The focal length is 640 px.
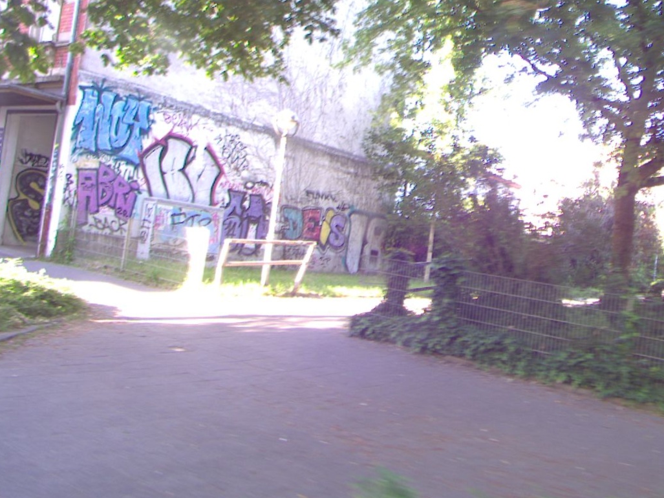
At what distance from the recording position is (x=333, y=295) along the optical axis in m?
14.5

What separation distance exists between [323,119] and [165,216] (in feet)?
21.6

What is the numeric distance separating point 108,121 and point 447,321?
10802 mm

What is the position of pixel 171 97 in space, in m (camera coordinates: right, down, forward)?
(-4.00, -3.74, 17.15)

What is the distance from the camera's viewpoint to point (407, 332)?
880cm

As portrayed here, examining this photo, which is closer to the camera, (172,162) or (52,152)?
(52,152)

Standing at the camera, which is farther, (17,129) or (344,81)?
(344,81)

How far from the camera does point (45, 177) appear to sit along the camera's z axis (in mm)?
18504

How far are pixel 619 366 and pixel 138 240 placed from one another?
1291 cm

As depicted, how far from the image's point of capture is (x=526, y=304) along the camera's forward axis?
8.45m

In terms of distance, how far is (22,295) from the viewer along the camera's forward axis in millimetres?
8588

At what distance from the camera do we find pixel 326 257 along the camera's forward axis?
2171cm

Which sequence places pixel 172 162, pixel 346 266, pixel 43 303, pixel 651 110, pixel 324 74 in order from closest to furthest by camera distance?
pixel 43 303 < pixel 651 110 < pixel 172 162 < pixel 324 74 < pixel 346 266

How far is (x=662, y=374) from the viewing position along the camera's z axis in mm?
6482

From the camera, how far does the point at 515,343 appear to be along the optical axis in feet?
25.3

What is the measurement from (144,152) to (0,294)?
28.7 ft

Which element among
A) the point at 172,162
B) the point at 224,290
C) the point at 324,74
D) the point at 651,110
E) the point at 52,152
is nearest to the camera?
the point at 651,110

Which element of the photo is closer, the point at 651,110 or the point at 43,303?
the point at 43,303

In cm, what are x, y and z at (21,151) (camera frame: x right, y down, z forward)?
(-781, -242, 1798)

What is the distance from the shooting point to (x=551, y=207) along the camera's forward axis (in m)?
8.45

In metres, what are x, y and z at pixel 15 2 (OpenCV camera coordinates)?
(-3.21, -2.45, 7.21)

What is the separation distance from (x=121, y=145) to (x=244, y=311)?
7171 mm

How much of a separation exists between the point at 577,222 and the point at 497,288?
146cm
